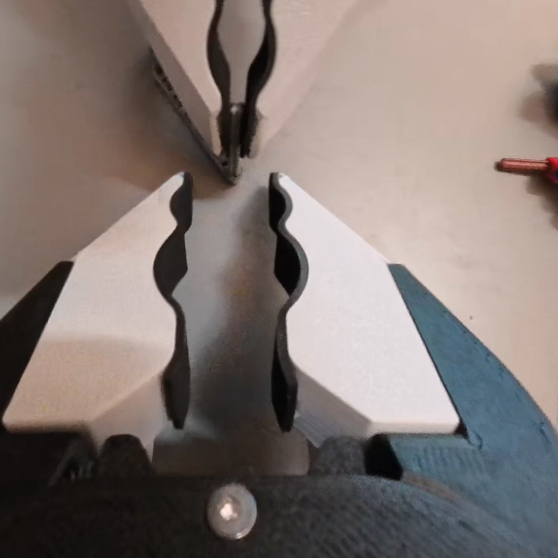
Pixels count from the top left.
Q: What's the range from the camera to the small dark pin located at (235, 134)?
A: around 12.1 cm
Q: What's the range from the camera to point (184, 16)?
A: around 8.5 cm
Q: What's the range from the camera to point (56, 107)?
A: around 15.5 cm
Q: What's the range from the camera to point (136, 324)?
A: around 7.8 cm
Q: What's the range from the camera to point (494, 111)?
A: around 17.4 cm
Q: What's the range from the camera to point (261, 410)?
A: around 14.6 cm
